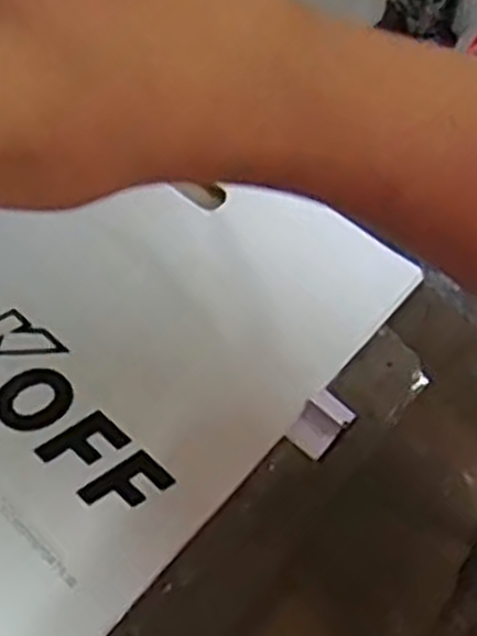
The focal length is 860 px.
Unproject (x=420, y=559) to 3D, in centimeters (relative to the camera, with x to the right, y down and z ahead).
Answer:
(10.7, 13.9, 51.8)

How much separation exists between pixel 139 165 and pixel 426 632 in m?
0.386

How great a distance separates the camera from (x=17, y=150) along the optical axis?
0.617 feet

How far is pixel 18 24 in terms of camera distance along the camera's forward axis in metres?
0.177

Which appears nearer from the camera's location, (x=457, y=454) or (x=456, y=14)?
(x=457, y=454)

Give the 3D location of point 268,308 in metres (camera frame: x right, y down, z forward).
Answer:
(0.021, -0.008, 0.581)

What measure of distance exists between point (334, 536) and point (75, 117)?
1.273 ft

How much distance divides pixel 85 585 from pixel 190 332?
0.544ft

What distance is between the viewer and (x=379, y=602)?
1.663ft

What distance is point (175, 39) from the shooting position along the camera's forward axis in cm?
19.1

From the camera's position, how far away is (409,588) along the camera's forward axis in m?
0.511

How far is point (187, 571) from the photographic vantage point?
0.514m

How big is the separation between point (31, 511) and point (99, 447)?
5.2cm

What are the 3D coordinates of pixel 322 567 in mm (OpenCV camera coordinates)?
(49, 142, 516)

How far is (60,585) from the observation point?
50.8cm

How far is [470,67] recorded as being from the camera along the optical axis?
0.257 meters

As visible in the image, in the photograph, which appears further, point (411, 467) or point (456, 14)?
point (456, 14)

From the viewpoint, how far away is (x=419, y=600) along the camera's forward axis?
1.667 feet

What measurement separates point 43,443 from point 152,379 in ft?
0.252

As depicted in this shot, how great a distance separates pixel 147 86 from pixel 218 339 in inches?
15.48

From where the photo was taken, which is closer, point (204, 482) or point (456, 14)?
point (204, 482)
